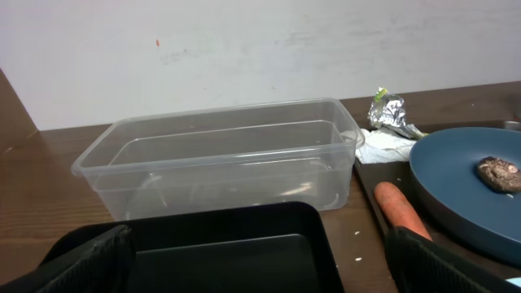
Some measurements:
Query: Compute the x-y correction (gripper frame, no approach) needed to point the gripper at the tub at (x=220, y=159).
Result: 4.2cm to the left; 5.6cm down.
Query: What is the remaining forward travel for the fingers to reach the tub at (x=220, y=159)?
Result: 16.2cm.
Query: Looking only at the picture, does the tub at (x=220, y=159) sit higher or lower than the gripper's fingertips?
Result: Higher.
